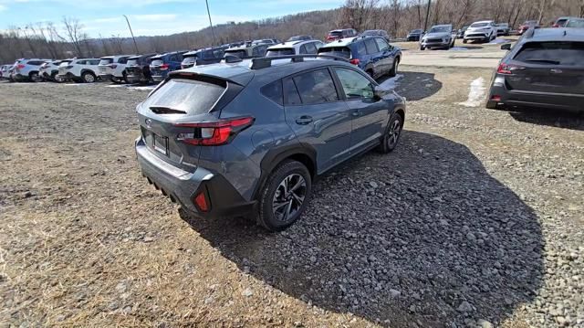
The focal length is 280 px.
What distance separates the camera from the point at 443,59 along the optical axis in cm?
1557

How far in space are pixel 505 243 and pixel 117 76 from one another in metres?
20.4

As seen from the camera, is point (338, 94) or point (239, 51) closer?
point (338, 94)

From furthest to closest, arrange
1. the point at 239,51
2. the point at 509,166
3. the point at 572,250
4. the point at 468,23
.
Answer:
1. the point at 468,23
2. the point at 239,51
3. the point at 509,166
4. the point at 572,250

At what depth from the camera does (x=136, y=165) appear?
4758 mm

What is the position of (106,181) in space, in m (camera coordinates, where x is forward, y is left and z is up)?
(4.23, 2.77, -0.26)

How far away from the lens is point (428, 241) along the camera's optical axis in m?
2.81

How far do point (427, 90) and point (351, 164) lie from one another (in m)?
6.49

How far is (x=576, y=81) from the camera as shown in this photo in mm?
5055

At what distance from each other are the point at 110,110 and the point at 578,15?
5643cm

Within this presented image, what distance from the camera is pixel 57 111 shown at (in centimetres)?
952

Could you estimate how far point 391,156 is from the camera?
15.5ft

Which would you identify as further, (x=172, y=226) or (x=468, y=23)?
(x=468, y=23)

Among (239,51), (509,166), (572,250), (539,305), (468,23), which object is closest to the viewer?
(539,305)

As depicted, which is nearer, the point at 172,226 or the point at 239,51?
the point at 172,226

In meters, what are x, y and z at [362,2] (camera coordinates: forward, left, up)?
(42.62, -10.64, 24.30)

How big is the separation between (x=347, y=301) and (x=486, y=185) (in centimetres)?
272

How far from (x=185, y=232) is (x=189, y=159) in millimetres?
1041

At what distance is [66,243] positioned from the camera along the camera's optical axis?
2920 mm

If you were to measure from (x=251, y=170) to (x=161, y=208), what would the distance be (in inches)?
65.2

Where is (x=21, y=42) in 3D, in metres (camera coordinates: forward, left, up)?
(64.62, 61.70, 27.68)

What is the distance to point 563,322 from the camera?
2.01 meters

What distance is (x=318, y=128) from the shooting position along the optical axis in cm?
312
